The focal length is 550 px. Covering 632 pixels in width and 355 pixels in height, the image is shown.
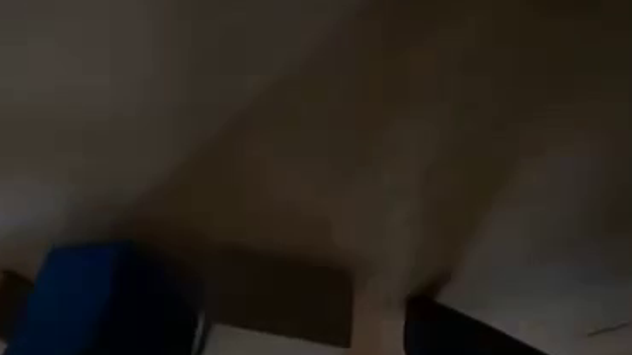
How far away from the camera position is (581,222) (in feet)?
0.282

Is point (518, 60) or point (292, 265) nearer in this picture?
point (518, 60)

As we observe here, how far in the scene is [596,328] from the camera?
0.109 metres

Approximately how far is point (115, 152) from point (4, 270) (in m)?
0.055

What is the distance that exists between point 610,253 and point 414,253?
30 mm

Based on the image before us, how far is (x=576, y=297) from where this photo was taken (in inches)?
4.00

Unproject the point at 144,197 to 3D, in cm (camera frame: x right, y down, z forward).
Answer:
(-2.9, 0.3, 9.0)

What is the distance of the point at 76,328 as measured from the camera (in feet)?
0.289

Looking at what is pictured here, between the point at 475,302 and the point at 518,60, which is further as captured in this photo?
the point at 475,302

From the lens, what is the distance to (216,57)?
68 mm

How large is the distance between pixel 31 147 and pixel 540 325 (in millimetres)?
98

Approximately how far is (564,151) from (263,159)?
1.56 inches

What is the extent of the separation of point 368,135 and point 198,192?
0.029 metres

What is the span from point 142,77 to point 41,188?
1.37 inches

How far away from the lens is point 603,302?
0.335 feet

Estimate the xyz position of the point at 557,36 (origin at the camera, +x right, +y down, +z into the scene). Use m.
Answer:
(0.025, -0.015, 0.063)

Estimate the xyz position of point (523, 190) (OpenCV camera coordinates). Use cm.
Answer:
(2.9, 0.2, 8.2)

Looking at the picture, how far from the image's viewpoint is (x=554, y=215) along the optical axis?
8.5 centimetres

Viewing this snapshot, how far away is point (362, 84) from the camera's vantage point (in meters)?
0.069

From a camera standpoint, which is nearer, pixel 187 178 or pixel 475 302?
pixel 187 178

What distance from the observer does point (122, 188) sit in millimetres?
89
